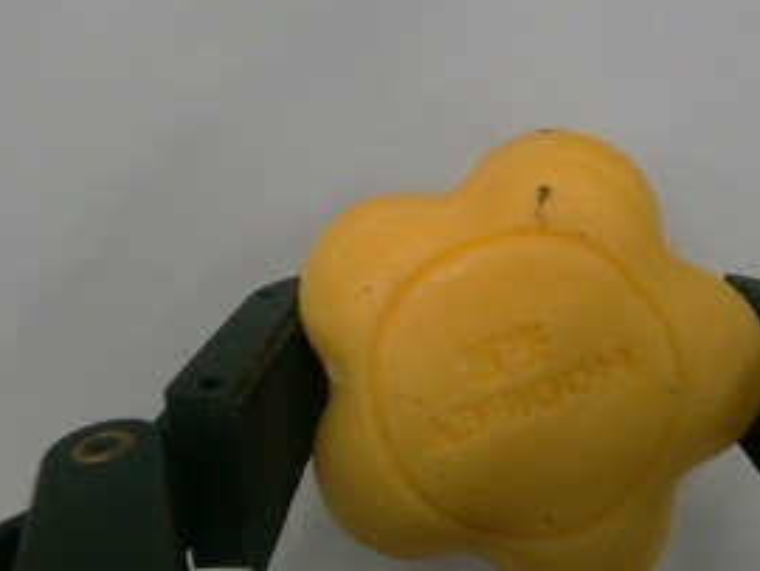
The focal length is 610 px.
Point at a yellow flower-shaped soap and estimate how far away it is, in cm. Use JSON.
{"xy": [544, 358], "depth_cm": 6.9}
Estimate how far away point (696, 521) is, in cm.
12.1
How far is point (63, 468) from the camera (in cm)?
6.1
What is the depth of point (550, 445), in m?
0.07
